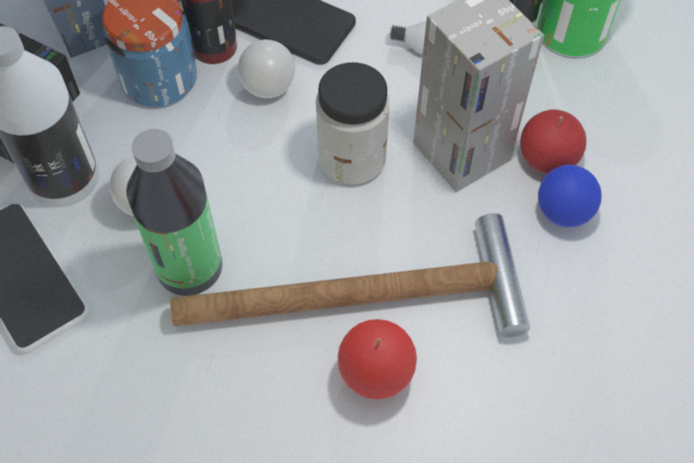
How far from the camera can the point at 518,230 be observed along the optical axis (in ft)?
2.841

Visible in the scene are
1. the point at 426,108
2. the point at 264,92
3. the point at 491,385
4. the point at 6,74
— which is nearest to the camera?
the point at 6,74

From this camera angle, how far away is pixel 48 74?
0.768 metres

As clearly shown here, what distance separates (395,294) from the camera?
81.1 cm

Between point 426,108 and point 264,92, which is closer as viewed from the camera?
point 426,108

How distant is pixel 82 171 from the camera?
2.807 feet

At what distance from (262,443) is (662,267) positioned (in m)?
0.391

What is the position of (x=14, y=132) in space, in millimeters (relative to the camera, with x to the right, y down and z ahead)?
(-275, -82, 775)

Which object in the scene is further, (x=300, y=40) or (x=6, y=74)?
(x=300, y=40)

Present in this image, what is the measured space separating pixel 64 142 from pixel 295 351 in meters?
0.269

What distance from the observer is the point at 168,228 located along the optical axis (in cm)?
72.9

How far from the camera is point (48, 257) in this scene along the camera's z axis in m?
0.842

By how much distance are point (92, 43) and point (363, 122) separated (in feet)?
1.095

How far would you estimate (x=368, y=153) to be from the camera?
845 millimetres

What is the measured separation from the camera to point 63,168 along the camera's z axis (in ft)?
2.728

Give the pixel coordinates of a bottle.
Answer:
(173,215)

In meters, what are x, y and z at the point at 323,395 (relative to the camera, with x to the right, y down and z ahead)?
(-0.020, 0.137, 0.786)

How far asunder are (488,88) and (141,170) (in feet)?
0.937
